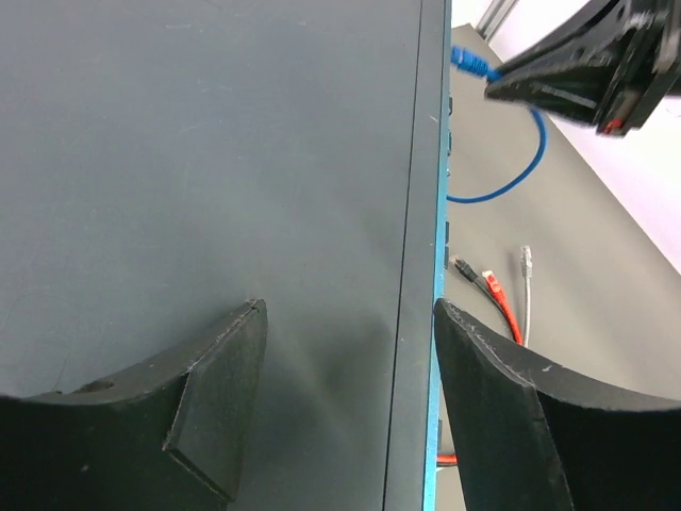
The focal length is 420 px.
Camera distance of the spot at pixel (431, 311)?
Estimated at 17.5 centimetres.
Camera distance of the spot at pixel (289, 444)?
Estimated at 13.9 centimetres.
Camera distance of the spot at pixel (565, 23)?
Estimated at 26.0 centimetres.
Camera distance of the spot at pixel (254, 375)?
Estimated at 13.2 centimetres.
